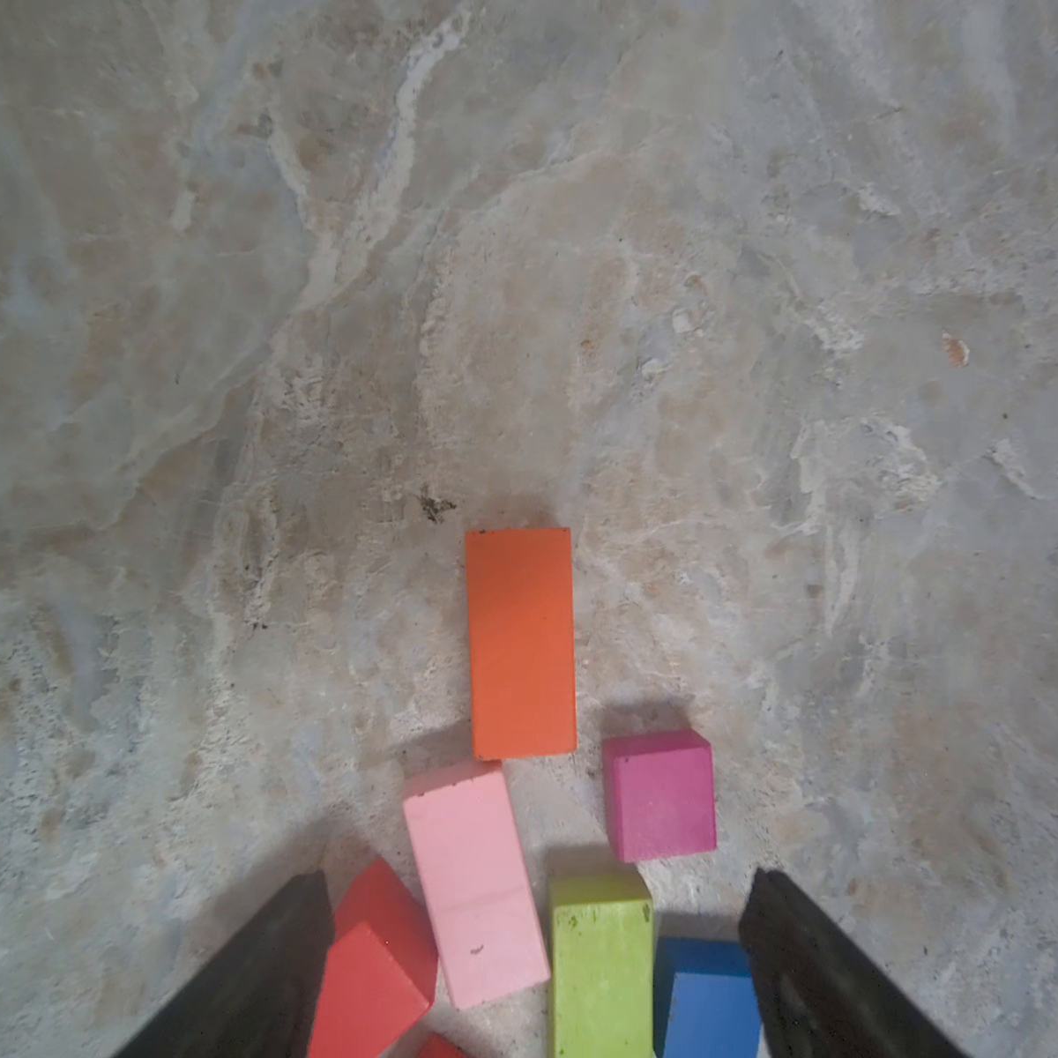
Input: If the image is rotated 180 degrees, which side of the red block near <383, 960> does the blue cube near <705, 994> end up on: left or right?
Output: Left
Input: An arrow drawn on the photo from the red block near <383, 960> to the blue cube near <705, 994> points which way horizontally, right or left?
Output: Right
